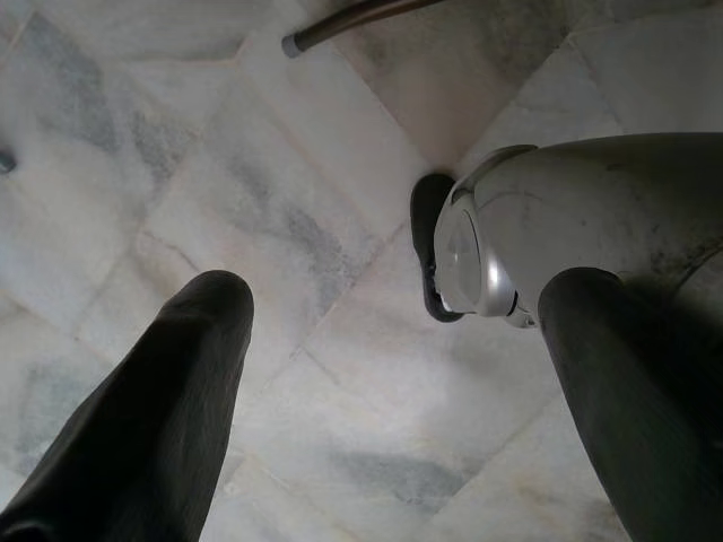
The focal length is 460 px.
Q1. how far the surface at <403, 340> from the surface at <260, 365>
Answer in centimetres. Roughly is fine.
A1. ~21 centimetres

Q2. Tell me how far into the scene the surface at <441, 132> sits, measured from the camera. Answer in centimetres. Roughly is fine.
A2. ~59 centimetres

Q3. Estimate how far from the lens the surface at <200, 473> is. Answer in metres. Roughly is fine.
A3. ~0.07 metres

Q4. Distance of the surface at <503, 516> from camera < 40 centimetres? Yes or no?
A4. no

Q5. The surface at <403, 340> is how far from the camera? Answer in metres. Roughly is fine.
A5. ~0.64 metres

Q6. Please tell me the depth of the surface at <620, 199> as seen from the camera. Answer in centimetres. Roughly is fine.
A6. ~13 centimetres

